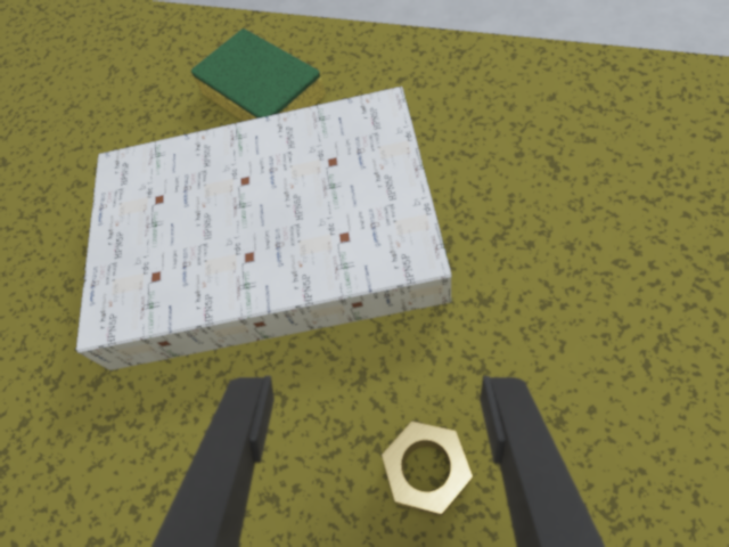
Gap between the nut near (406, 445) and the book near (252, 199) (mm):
70
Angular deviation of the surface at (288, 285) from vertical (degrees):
90
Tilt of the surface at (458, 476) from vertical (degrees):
90
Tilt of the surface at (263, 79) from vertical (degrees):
90
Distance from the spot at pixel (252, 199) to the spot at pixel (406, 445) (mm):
175
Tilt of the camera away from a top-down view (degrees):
29
